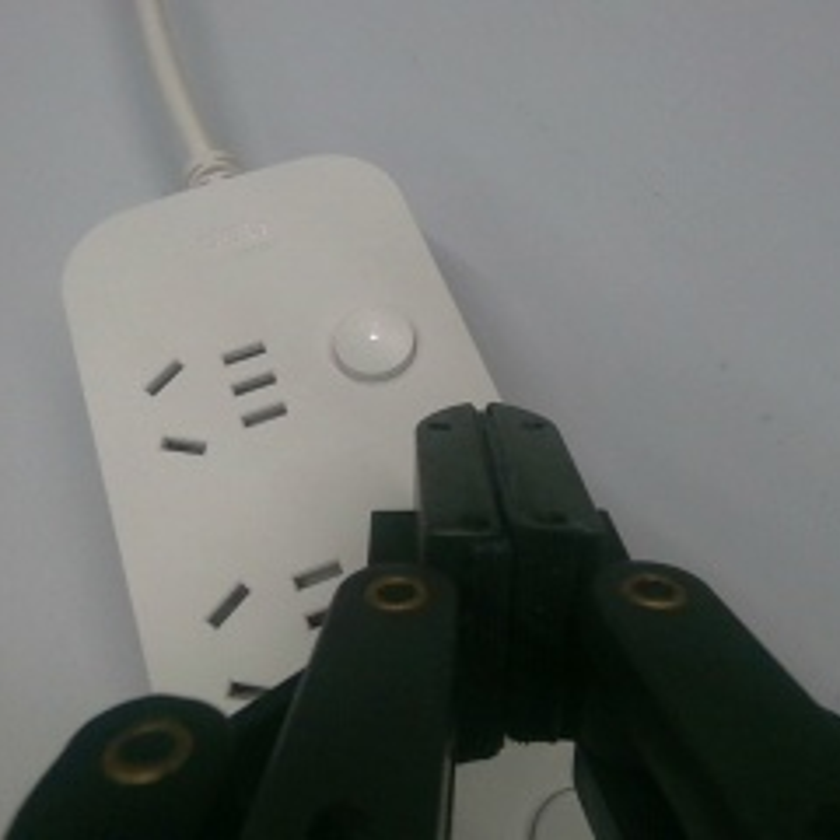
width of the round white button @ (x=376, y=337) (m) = 0.014
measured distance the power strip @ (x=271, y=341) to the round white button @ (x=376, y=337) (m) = 0.019
